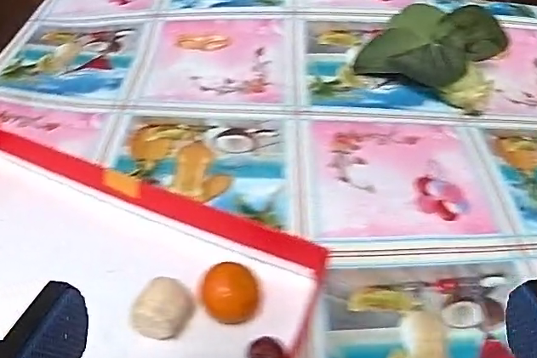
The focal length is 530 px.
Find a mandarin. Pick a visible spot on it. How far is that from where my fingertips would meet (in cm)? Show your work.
Where the fingertips would meet: pixel (293, 279), depth ≈ 13.1 cm
Mandarin: pixel (231, 292), depth ≈ 28.2 cm
Ahead = object depth - fingertip depth = 28.2 - 13.1 = 15.1 cm
Right of the fingertips ≈ -3.4 cm
Down from the fingertips ≈ 4.8 cm
Distance = √(ahead² + right² + down²) = √(15.1² + (-3.4)² + 4.8²) = 16.2 cm
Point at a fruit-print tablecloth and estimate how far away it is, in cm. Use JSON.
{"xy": [426, 167], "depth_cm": 42.6}
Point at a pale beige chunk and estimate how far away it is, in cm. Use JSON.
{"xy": [162, 308], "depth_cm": 27.7}
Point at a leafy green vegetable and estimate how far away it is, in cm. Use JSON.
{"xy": [431, 48], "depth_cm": 50.4}
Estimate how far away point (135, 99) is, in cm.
47.9
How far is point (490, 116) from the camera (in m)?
0.496
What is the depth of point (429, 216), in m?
0.381
